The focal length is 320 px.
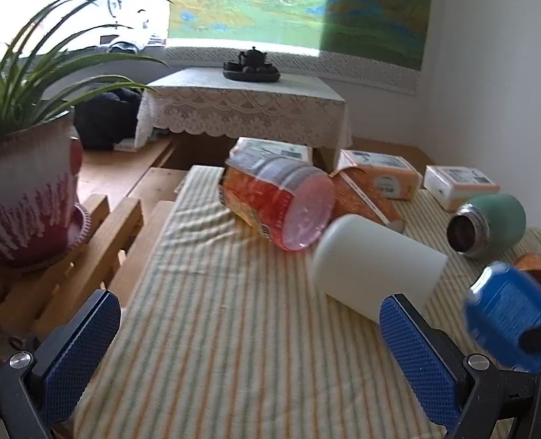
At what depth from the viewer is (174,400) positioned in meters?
0.171

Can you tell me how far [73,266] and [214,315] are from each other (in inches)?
6.57

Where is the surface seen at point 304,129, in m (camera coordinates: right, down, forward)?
(0.119, -0.307, 1.049)

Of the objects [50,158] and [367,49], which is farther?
[367,49]

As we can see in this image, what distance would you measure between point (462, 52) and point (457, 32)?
0.129 m

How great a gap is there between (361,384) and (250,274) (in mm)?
137

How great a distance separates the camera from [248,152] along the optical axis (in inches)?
12.68

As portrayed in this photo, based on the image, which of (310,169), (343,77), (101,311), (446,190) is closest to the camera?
(101,311)

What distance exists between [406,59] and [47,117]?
1.808 m

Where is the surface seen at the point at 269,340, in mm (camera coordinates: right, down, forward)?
(0, 90, 224)

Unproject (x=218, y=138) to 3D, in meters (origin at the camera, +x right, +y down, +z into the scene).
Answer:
(-0.237, -0.373, 1.413)

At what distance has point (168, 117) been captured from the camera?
103.6cm

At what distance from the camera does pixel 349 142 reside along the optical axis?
1.085m

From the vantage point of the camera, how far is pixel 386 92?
1628 mm

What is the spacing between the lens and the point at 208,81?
1.067 meters

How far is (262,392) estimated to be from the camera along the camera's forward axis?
18.5 cm

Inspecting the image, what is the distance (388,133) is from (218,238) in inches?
67.74

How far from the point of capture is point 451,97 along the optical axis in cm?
139.3

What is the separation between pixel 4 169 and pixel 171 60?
1596 mm

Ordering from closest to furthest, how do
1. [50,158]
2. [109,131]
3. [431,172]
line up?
[50,158] → [431,172] → [109,131]

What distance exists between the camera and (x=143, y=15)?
1877mm

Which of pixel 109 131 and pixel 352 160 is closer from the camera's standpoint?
pixel 352 160

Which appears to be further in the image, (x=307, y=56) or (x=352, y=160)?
(x=307, y=56)
